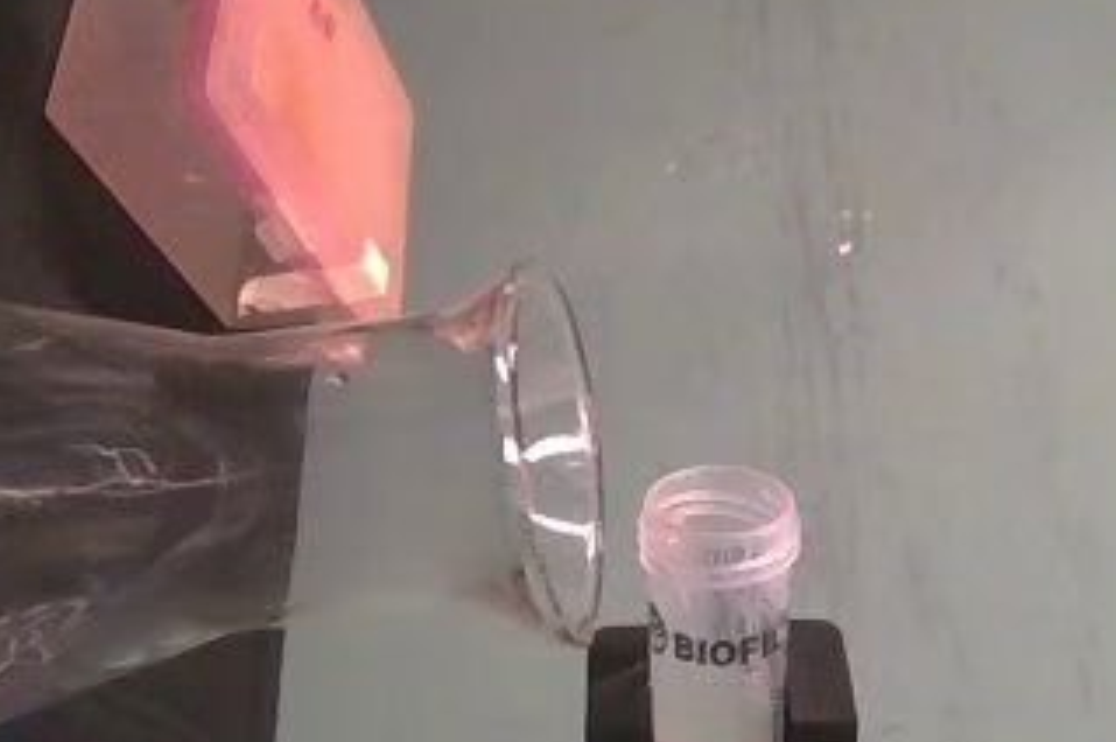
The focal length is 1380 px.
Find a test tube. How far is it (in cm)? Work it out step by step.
Position in the image: (715, 523)
Edge pixels: (652, 705), (781, 705)
Size in pixels = 781 - 652 = 129 px
Real size: about 1.4 cm
Depth = focal length * real size / size in pixels = 1380 * 1.4 / 129 = 15.0 cm
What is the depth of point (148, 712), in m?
0.353
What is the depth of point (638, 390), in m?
0.848
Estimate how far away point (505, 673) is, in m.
0.772
